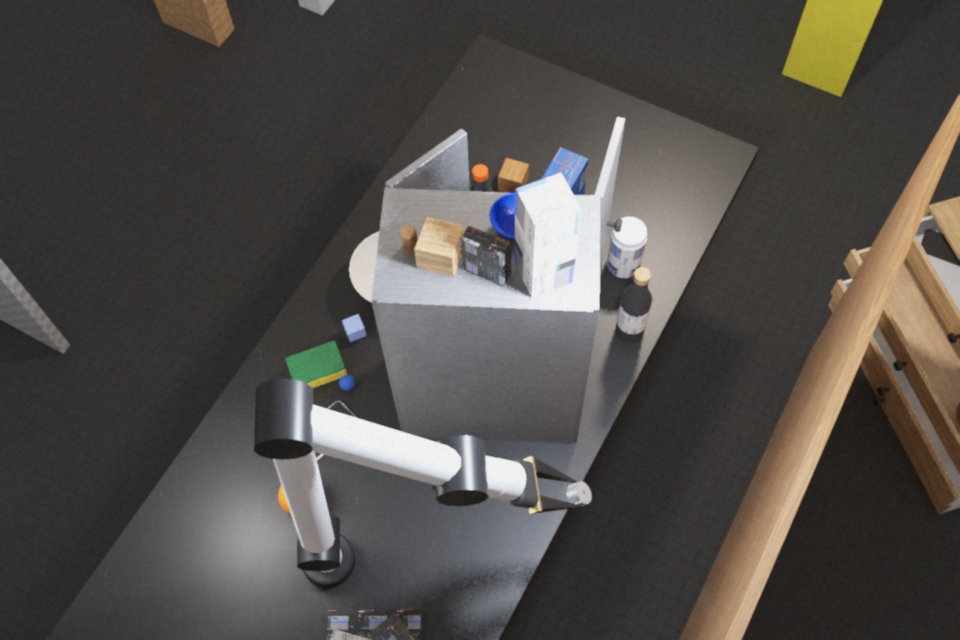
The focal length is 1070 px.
nearer of the cylinder near (409, 239) and the block near (512, 176) - The cylinder.
spatial distance the cylinder near (409, 239) to the block near (512, 176) - 0.76m.
extra depth of the surface at (909, 308) over the cube near (354, 328) - 0.60m.
foreground pick, the sponge near (317, 365) vs the surface at (548, 501) - The surface at (548, 501).
farther from camera (the surface at (475, 335) vs the surface at (350, 549)) - The surface at (350, 549).
